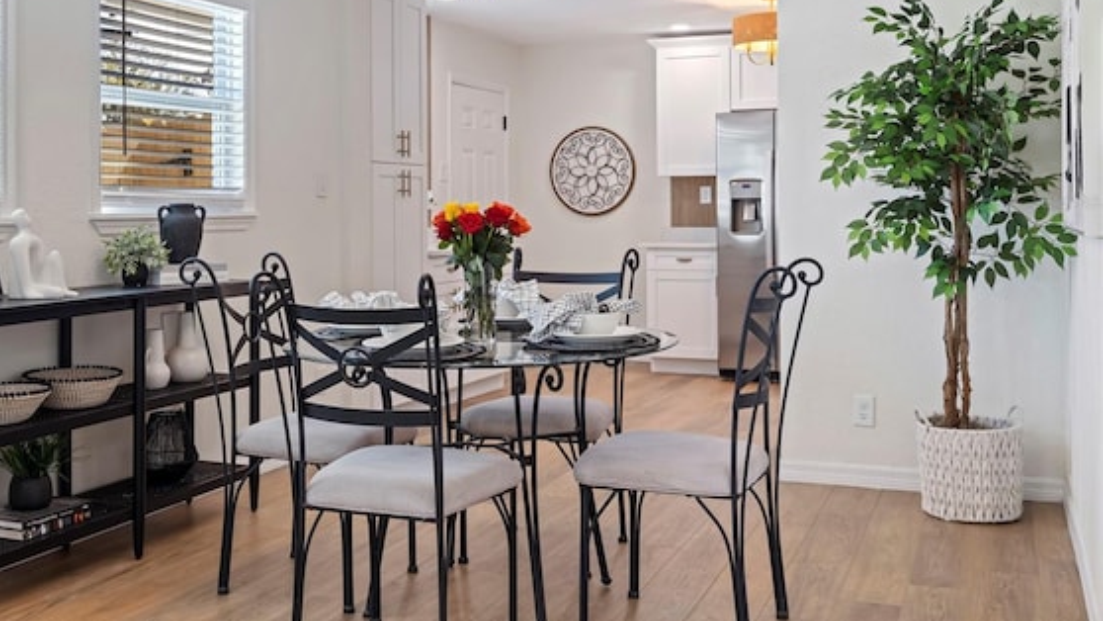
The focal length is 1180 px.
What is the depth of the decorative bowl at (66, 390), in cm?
366.8
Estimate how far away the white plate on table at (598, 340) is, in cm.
312.1
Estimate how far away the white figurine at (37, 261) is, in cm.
354.5
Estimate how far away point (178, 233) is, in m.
4.199
